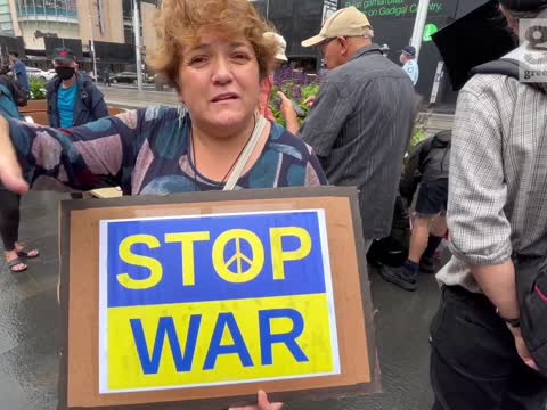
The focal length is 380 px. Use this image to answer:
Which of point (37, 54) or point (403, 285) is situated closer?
point (403, 285)

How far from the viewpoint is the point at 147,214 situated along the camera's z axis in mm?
925

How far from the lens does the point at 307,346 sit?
3.20 ft

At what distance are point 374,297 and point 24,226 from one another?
12.4ft

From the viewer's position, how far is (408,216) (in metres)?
3.60

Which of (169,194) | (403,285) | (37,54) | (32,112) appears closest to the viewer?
(169,194)

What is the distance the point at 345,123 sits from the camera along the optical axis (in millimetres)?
2182

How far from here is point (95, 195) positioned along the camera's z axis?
10.9ft

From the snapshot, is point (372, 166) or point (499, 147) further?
point (372, 166)

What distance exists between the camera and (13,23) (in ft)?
141

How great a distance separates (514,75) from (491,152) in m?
0.20

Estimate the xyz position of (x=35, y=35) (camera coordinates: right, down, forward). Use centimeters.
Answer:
(-2626, -1873, 3982)

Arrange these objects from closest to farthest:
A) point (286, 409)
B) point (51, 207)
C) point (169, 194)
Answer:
point (169, 194), point (286, 409), point (51, 207)

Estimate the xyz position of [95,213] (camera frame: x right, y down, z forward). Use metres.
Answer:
(-0.44, 0.02, 0.90)

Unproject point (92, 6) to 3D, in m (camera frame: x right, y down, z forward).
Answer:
(-21.54, -23.72, 43.58)

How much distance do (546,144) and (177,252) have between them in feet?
3.23

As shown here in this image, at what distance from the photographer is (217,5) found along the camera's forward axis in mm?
1013

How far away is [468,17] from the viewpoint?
5.34 feet

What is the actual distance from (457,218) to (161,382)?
93 cm

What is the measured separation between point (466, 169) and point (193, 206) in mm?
779

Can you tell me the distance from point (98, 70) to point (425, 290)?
4104cm

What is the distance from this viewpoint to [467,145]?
3.73ft

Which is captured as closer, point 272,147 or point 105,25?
point 272,147
